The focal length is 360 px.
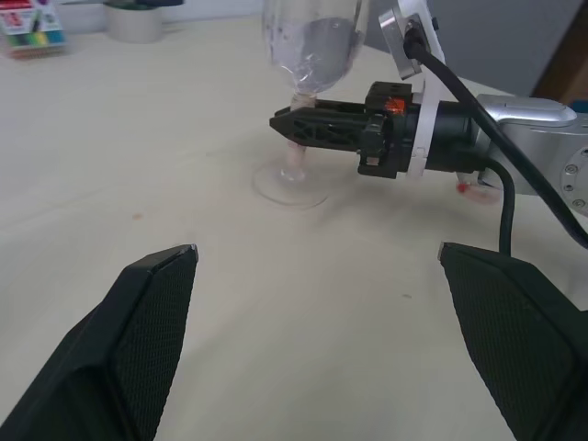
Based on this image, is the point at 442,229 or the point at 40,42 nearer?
the point at 442,229

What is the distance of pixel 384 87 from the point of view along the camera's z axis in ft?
0.810

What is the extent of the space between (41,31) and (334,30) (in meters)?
0.424

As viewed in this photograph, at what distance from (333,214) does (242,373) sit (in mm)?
146

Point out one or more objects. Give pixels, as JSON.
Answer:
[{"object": "wine glass", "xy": [308, 55]}]

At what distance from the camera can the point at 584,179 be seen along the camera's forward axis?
0.208 meters

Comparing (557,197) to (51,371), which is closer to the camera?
(51,371)

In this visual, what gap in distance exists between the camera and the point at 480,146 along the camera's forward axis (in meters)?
0.221

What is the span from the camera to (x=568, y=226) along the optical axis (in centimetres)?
20.4

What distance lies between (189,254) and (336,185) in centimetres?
23.4

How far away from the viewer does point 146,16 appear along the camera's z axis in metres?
0.524

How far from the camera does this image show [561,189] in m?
0.214

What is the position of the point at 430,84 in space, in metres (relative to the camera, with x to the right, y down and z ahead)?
(0.081, -0.083, 0.214)

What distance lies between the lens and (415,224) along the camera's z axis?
0.288 metres

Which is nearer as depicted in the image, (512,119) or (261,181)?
(512,119)

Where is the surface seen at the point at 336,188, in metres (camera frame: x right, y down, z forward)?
(0.037, -0.030, 0.314)

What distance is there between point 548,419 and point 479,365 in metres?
0.021

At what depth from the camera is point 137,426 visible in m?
0.064
